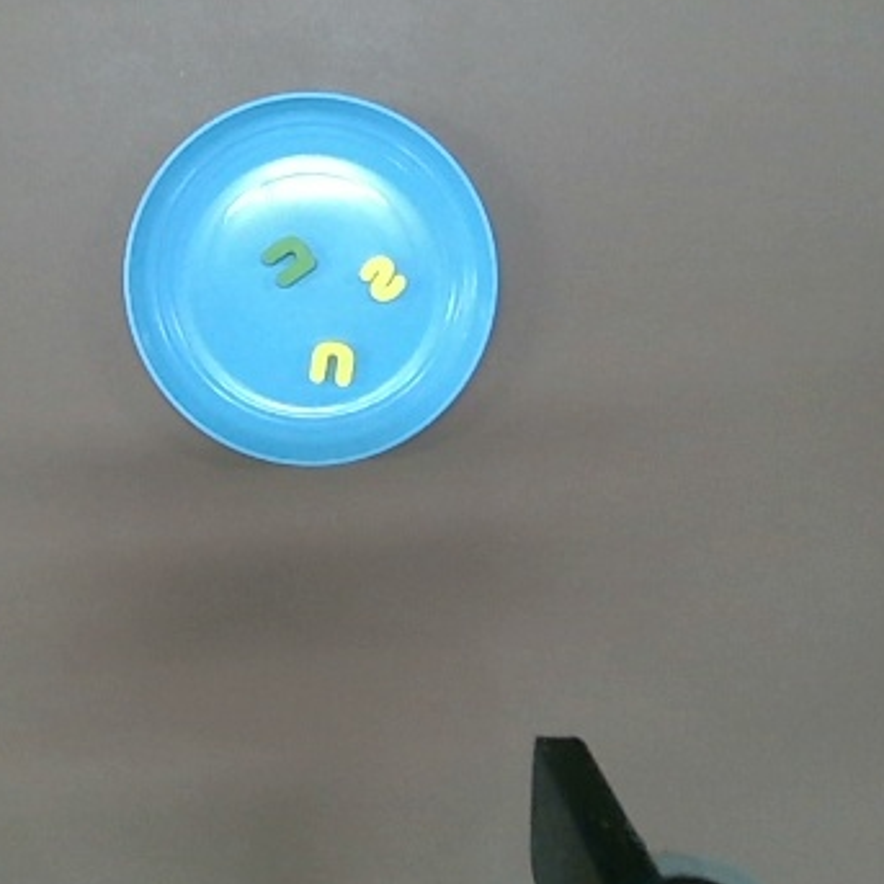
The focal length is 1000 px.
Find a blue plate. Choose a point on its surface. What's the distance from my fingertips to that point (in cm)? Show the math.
Where the fingertips would meet: at (241, 760), depth: about 16.4 cm
Blue plate: at (310, 256), depth: about 54.2 cm
Forward = object depth - fingertip depth = 54.2 - 16.4 = 37.8 cm
Right of the fingertips: about 1.4 cm
Down from the fingertips: about -13.1 cm
Total distance = sqrt(forward^2 + right^2 + down^2) = sqrt(37.8^2 + 1.4^2 + (-13.1)^2) = 40.0 cm
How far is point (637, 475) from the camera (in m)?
0.569
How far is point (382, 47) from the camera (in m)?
0.530
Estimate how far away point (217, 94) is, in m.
0.535
